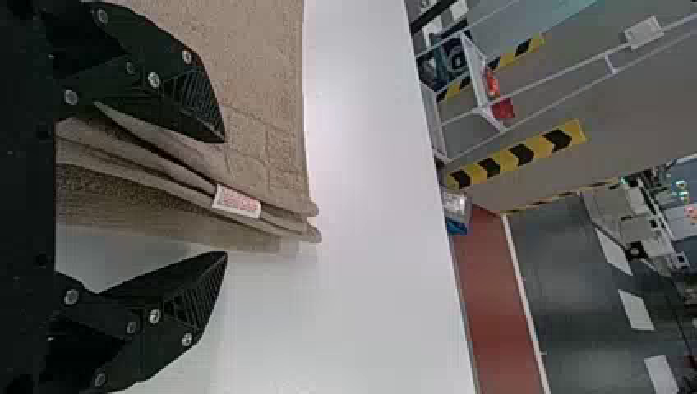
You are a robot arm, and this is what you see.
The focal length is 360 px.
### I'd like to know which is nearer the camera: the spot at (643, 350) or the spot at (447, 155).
spot at (447, 155)

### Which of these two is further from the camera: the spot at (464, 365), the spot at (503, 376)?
spot at (503, 376)

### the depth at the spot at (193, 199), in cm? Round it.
20

